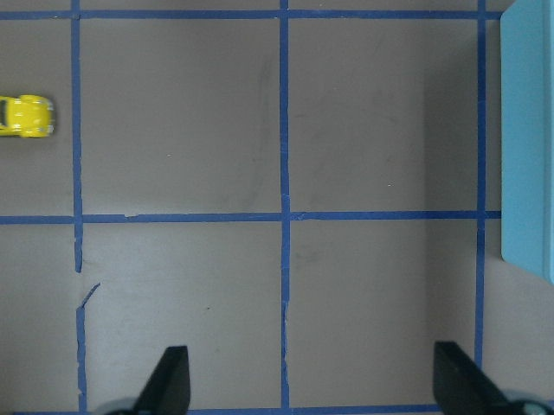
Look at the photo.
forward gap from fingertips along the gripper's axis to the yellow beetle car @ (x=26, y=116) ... 0.306 meters
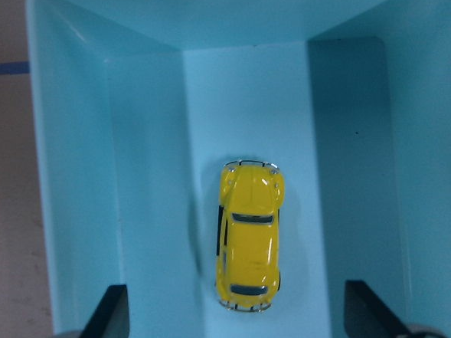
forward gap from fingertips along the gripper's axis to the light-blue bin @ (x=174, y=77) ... 0.133 meters
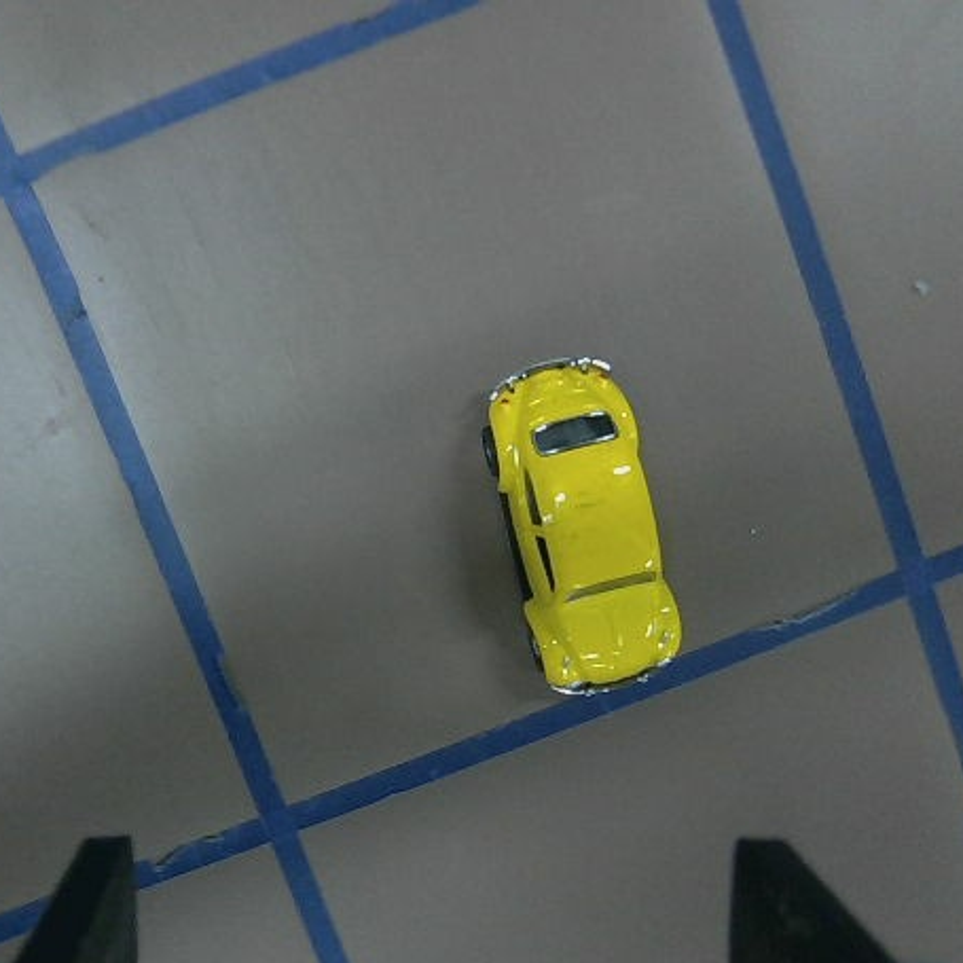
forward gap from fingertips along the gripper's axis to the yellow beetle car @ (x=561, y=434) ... 0.141 meters
